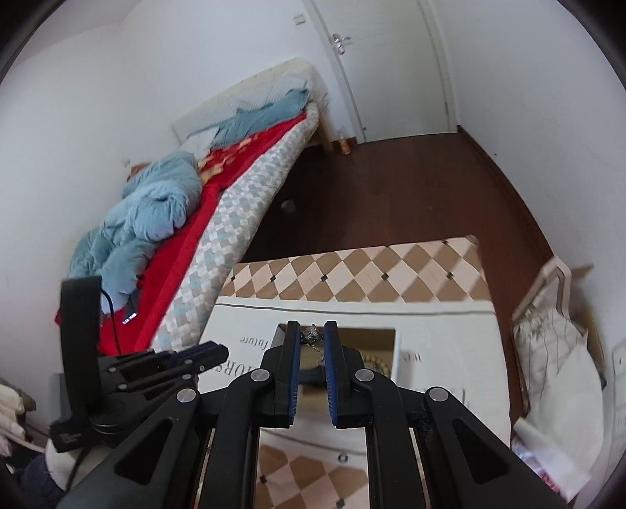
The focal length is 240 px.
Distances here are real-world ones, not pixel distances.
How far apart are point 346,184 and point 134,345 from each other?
4.865 feet

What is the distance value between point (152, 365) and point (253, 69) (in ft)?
7.40

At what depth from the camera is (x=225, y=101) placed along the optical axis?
1719 mm

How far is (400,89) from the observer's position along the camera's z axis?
1465mm

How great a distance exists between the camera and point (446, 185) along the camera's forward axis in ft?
3.98

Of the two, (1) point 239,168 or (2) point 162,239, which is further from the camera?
(1) point 239,168

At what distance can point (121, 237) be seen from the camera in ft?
2.82

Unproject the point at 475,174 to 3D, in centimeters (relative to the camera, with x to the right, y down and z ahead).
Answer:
(104.1, -58.3, 119.1)

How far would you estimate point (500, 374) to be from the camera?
238 mm

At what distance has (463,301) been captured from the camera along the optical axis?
336 mm

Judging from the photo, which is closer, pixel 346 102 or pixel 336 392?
pixel 336 392

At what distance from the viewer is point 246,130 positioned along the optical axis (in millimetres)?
1593

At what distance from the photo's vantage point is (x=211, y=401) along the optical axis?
0.07 m

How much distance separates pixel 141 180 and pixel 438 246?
1390 millimetres

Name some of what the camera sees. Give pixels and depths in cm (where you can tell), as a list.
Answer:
- box (397, 352): 26.4 cm
- bag (555, 352)
- silver chain (313, 336)

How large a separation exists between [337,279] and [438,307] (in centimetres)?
19.6

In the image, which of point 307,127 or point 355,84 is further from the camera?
point 355,84

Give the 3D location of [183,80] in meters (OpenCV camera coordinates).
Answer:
(-1.261, -1.829, 1.595)
